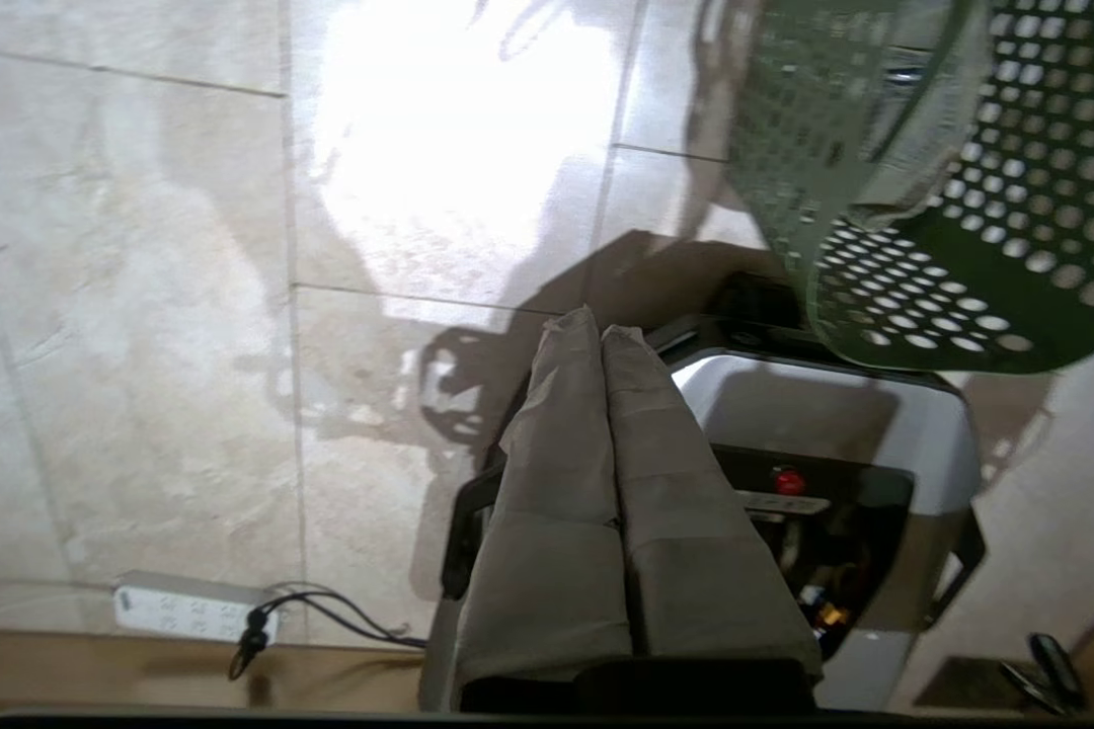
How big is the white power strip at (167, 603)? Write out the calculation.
Physical size ≈ 18.1 cm
Edges: (114, 595), (246, 617)
Apparent size = √((246 − 114)² + (617 − 595)²) = 134 px
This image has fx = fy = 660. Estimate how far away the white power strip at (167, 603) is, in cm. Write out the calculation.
Depth = focal length × physical size ÷ apparent size = 660 × 18.1 ÷ 134 = 89.1 cm
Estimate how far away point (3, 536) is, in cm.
87.0
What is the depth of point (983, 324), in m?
0.547
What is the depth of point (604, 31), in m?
0.647
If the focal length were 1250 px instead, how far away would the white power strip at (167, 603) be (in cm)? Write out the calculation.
Depth = focal length × physical size ÷ apparent size = 1250 × 18.1 ÷ 134 = 168.8 cm
